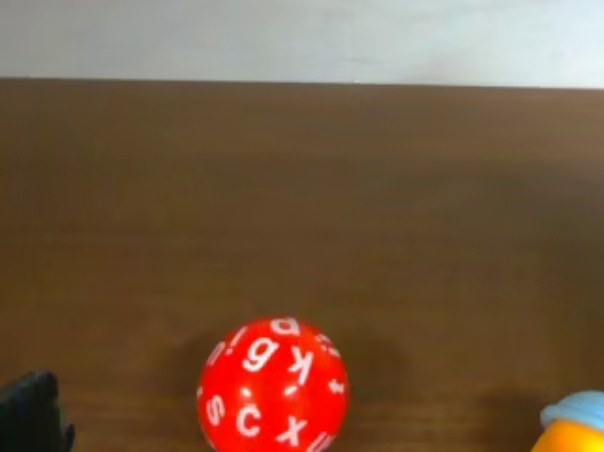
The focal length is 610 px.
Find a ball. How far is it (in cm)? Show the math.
Position in the image: (274, 377)
Endpoints: (199, 407), (345, 383)
Span in the image = √((345 - 199)² + (407 - 383)²) = 148 px
Actual span ≈ 5.8 cm
Depth = focal length × actual span / span in the image = 610 × 5.8 / 148 = 23.9 cm
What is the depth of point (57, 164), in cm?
48.9
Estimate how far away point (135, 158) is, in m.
0.50
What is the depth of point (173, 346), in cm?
32.3
